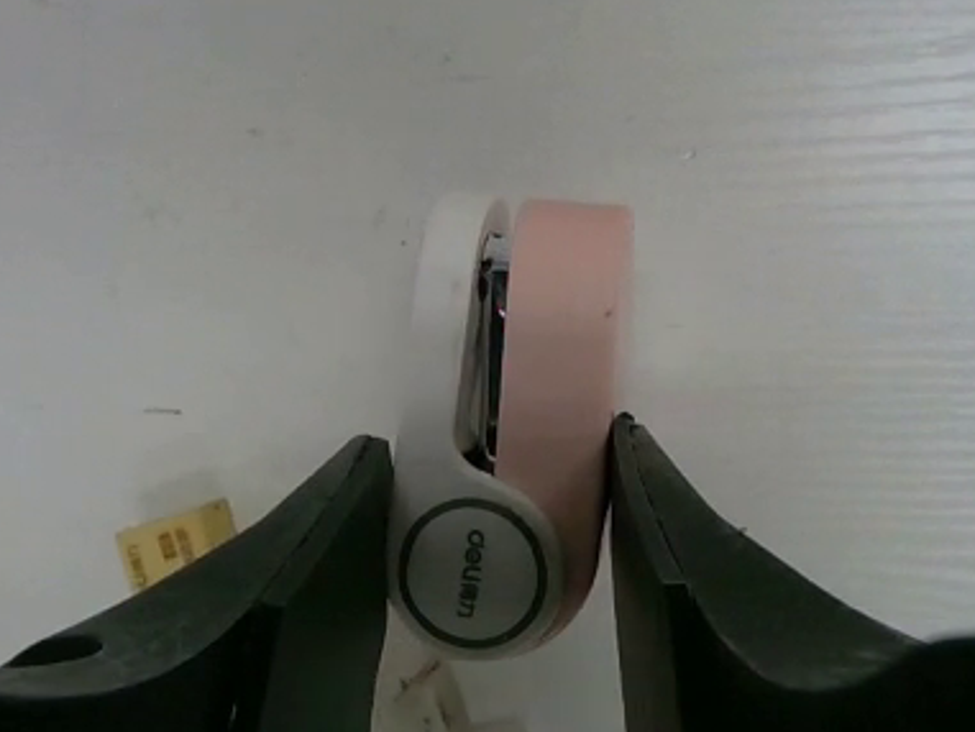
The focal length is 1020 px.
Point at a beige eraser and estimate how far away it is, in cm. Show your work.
Pixel: (154, 549)
Opposite edges: (122, 563), (234, 525)
Apparent size = √((234 − 122)² + (563 − 525)²) = 118 px
Actual size ≈ 2.4 cm
Distance from the camera = focal length × actual size / apparent size = 1020 × 2.4 / 118 = 20.7 cm
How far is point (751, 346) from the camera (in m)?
0.190
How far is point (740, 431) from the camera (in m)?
0.191
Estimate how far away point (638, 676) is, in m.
0.102
